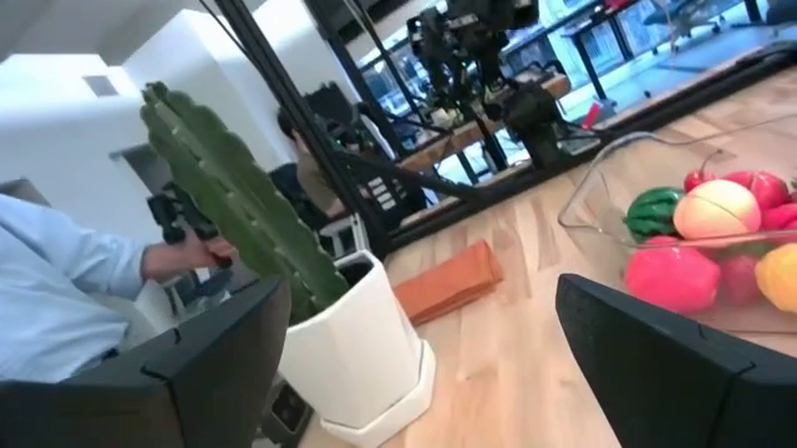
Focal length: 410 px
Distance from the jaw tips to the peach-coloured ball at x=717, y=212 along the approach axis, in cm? 18.0 centimeters.
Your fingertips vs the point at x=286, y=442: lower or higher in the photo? Higher.
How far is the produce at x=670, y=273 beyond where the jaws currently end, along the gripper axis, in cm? 16.3 centimeters.
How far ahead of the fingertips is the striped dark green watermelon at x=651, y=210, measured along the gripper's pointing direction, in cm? 24.5 centimeters.
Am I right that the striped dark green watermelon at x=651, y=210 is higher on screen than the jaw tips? Yes.
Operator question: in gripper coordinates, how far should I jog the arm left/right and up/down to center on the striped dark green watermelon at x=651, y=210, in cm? 21.6 centimeters right, then 6.1 centimeters down.
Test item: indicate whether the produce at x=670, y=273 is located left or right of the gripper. Right.
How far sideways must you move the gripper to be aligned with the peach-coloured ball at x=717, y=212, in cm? 22.1 centimeters right.
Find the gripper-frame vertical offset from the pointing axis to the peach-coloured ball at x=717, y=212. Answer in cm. 4.0 centimeters down.
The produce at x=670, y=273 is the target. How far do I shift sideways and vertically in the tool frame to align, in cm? 18.6 centimeters right, then 8.0 centimeters down.
